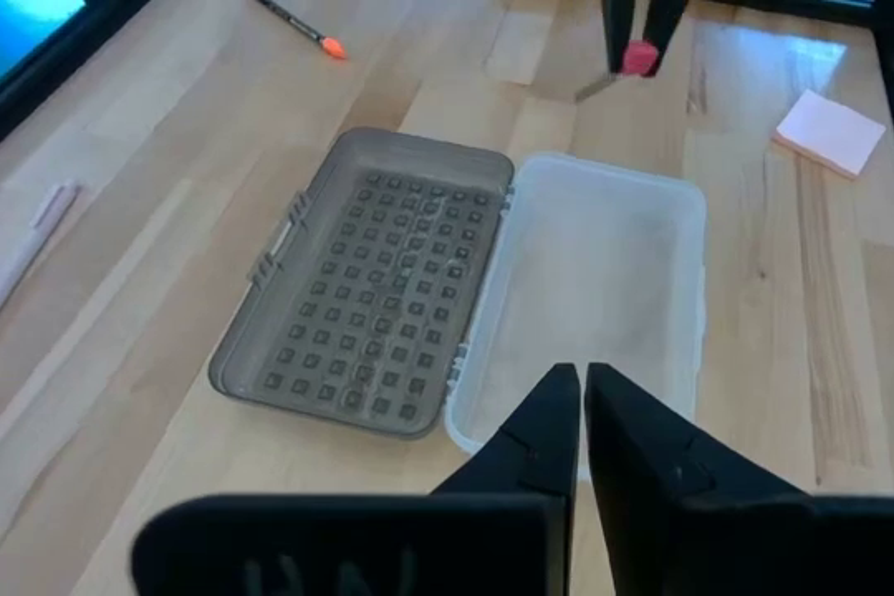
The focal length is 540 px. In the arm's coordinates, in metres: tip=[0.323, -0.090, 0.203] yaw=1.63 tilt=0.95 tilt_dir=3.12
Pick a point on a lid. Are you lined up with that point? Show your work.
Lid: pixel (373, 285)
Spot straight below the gripper: (507, 564)
Gap right in the image ≈ -0.093 m
Gap up in the image ≈ 0.164 m
Image right, in the arm's axes = (cos(yaw), sin(yaw)) = (cos(1.63), sin(1.63)) = (-0.059, 0.998)
Image up, in the arm's axes = (-sin(yaw), cos(yaw)) = (-0.998, -0.059)
Move = gap right × image right + gap up × image up = -0.093 × (-0.059, 0.998) + 0.164 × (-0.998, -0.059) = (-0.158, -0.102) m
Target = tip + move = (0.323, -0.090) + (-0.158, -0.102) = (0.165, -0.192) m
Length of the move = √((-0.158)² + (-0.102)²) = 0.188 m
Lined up (within 0.02 m)? 0.188 ≥ 0.02, so no
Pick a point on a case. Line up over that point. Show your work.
Case: pixel (593, 285)
Spot straight below the gripper: (507, 564)
Gap right in the image ≈ 0.057 m
Gap up in the image ≈ 0.177 m
Image right, in the arm's axes = (cos(yaw), sin(yaw)) = (cos(1.63), sin(1.63)) = (-0.059, 0.998)
Image up, in the arm's axes = (-sin(yaw), cos(yaw)) = (-0.998, -0.059)
Move = gap right × image right + gap up × image up = 0.057 × (-0.059, 0.998) + 0.177 × (-0.998, -0.059) = (-0.180, 0.046) m
Target = tip + move = (0.323, -0.090) + (-0.180, 0.046) = (0.143, -0.044) m
Length of the move = √((-0.180)² + 0.046²) = 0.186 m
Lined up already (within 0.02 m)? 0.186 ≥ 0.02, so no
